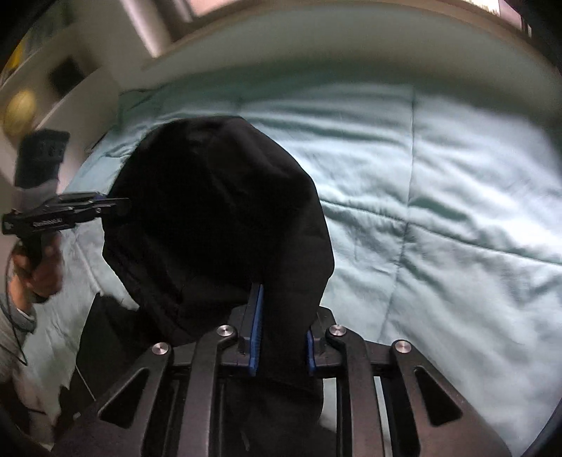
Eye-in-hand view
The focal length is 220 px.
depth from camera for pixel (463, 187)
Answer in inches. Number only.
8.6

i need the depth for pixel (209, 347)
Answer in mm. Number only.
62

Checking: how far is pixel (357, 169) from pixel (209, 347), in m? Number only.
0.298

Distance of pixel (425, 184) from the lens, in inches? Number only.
9.6

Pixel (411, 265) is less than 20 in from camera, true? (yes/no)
yes

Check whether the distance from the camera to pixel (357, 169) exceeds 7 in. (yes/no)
yes

